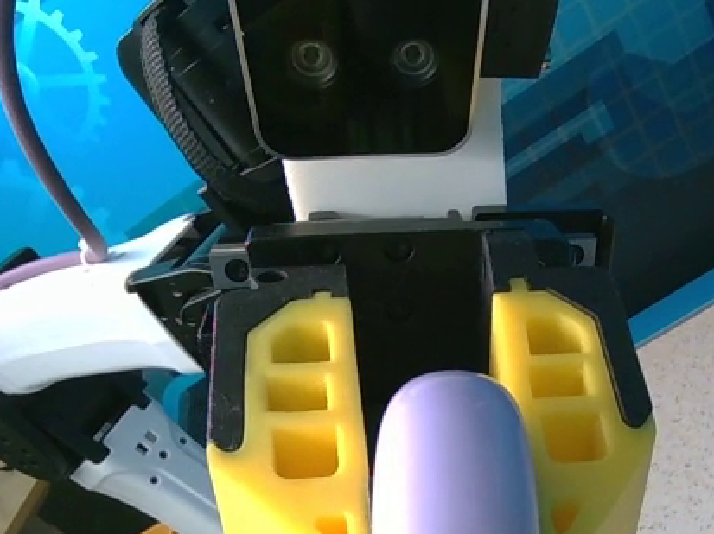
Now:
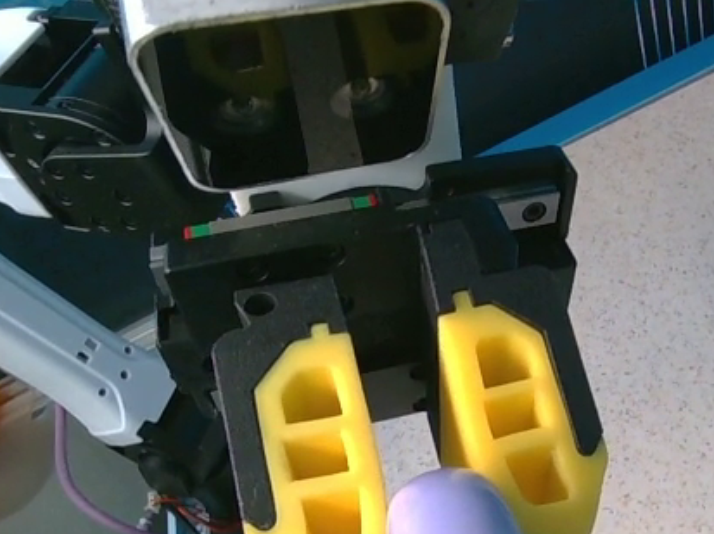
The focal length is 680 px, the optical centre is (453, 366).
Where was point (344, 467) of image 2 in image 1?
moved
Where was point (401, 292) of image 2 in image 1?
moved
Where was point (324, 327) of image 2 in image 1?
moved
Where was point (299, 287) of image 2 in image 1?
moved
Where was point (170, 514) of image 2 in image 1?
out of view
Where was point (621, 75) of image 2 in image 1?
out of view
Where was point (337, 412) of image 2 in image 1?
moved
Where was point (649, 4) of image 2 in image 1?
out of view
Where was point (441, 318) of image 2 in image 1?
moved
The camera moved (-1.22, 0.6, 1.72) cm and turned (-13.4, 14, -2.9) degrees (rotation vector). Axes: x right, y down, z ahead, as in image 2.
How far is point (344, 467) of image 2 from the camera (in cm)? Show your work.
Same point in image 1: it moved, so can't triangulate
Estimated depth ≈ 12.6 cm
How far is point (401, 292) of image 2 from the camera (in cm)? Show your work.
Same point in image 1: it moved, so can't triangulate
Estimated depth ≈ 15.5 cm
